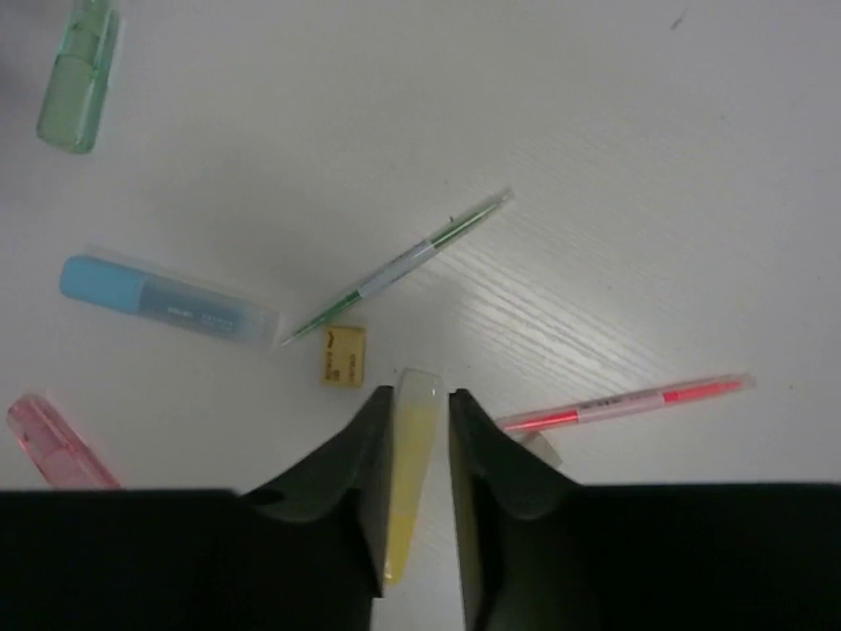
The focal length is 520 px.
Query: After turning the image a quarter turn clockwise, would the thin green pen at pixel (401, 262) sit below or above the thin pink pen at pixel (624, 405)?
Options: above | below
Result: above
Query: After giving the photo a quarter turn to the left, is the gripper below or above the small yellow eraser-like block at pixel (343, 355)?
Options: above | below
Result: above
Query: From the camera's view, does putting your hand on the right side of the thin green pen at pixel (401, 262) and pushing move the thin green pen at pixel (401, 262) toward the thin pink pen at pixel (624, 405)?
Options: no | yes
Result: no
